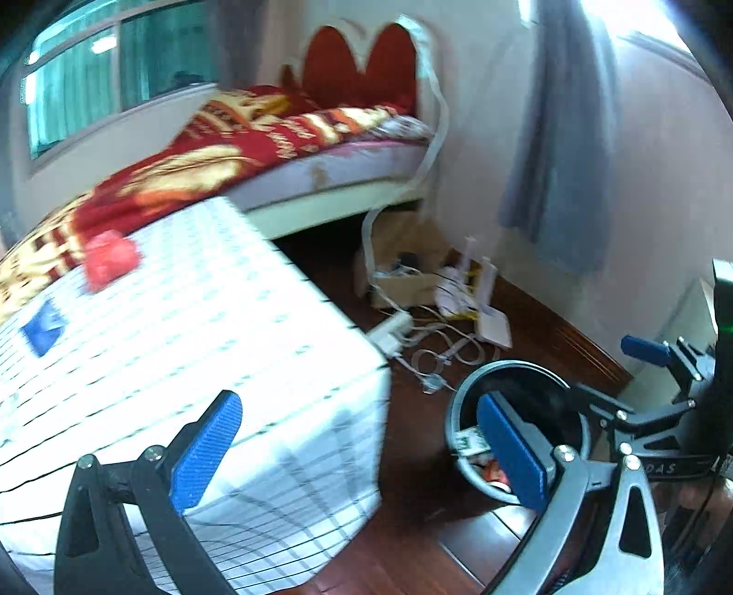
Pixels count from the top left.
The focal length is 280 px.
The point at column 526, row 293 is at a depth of 32.4 inches.
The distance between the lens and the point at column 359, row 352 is 7.2 inches.
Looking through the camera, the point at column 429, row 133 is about 31.5 inches away.
